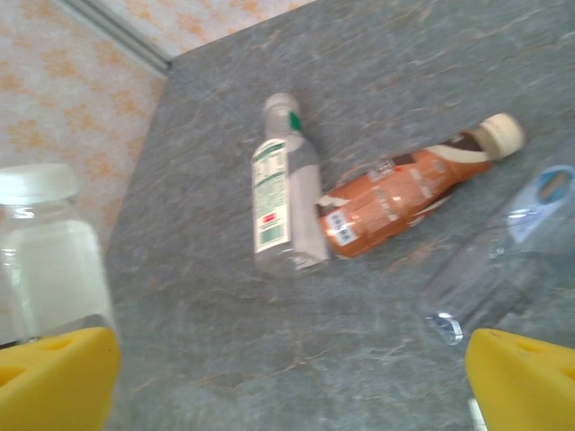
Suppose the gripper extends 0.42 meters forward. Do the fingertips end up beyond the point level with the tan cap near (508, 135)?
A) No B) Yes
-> B
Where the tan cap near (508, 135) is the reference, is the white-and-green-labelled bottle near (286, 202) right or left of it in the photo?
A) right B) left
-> B
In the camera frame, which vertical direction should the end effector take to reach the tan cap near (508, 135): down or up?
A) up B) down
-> A
